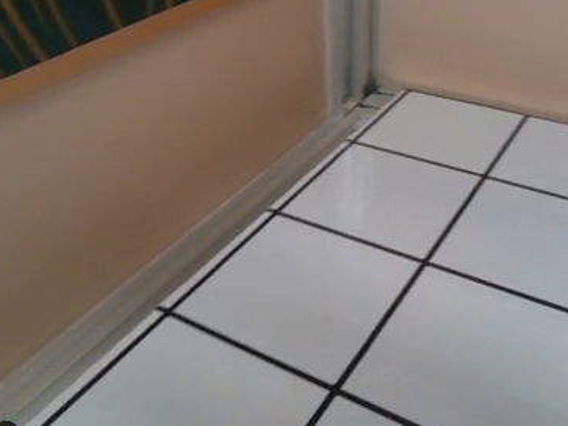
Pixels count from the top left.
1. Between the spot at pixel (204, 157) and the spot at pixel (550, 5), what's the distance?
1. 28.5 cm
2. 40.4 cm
1. 28.5 cm
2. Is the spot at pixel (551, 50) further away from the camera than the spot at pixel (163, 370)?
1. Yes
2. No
1. Yes
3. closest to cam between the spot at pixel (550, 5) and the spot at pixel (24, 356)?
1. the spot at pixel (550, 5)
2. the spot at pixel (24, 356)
2. the spot at pixel (24, 356)
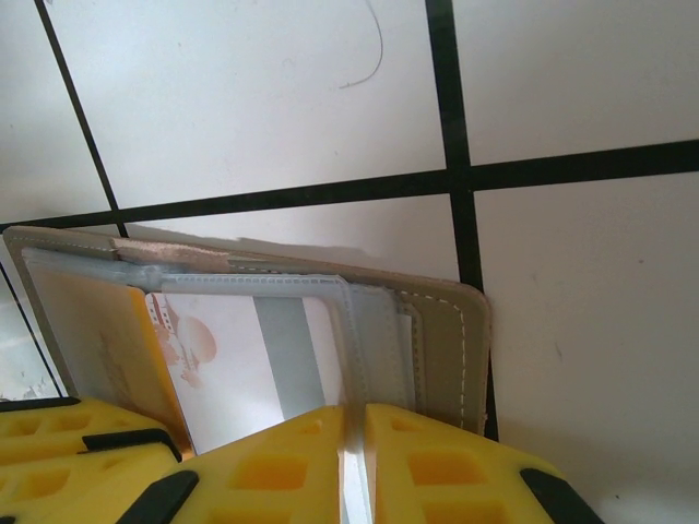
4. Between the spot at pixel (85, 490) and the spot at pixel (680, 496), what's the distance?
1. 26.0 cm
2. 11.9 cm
2. 11.9 cm
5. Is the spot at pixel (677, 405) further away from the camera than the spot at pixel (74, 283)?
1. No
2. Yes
1. No
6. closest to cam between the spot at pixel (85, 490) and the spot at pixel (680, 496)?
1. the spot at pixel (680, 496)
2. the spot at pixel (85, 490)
1. the spot at pixel (680, 496)
